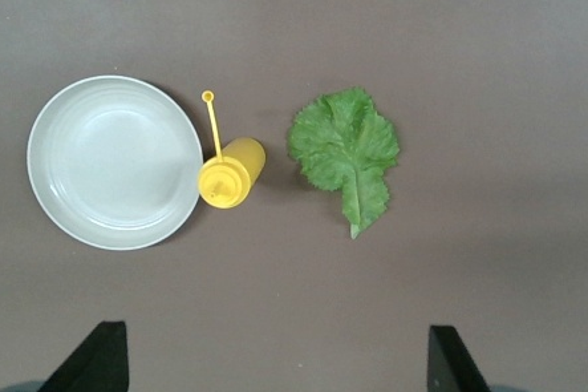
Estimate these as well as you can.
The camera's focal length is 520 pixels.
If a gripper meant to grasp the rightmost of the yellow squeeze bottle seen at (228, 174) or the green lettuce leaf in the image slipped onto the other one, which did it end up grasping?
the yellow squeeze bottle
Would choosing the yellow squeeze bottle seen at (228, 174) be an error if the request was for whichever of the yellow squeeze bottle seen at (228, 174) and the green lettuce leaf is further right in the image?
yes
